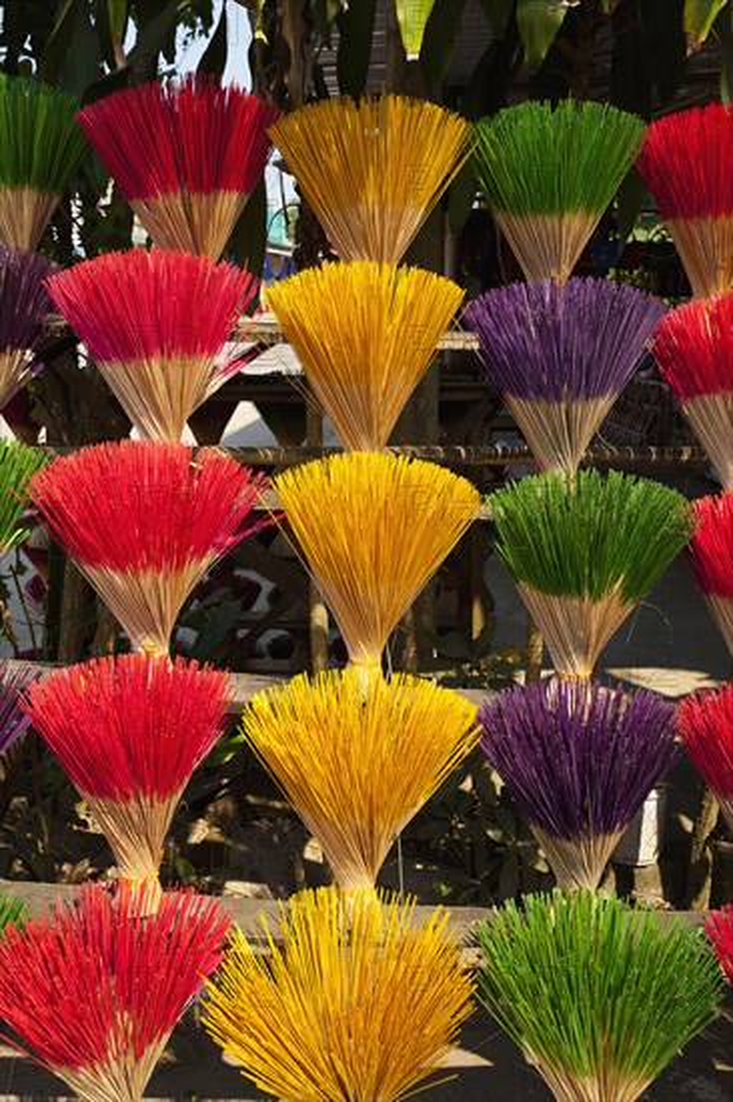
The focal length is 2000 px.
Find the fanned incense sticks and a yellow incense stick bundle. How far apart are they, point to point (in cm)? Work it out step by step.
Fanned incense sticks: pixel (131, 744), depth ≈ 261.9 cm
Yellow incense stick bundle: pixel (359, 758), depth ≈ 260.5 cm
Offset across the image ≈ 29.9 cm
Depth offset = 261.9 - 260.5 = 1.4 cm
Total distance = sqrt(offset across the image^2 + depth offset^2) = sqrt(29.9^2 + 1.4^2) = 29.9 cm
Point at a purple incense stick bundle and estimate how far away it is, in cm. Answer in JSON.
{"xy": [579, 764], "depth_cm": 263.0}
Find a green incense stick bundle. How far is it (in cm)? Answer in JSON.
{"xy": [585, 554], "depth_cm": 276.4}
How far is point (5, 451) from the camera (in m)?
2.866
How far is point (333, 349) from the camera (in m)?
2.878
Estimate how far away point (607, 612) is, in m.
2.832
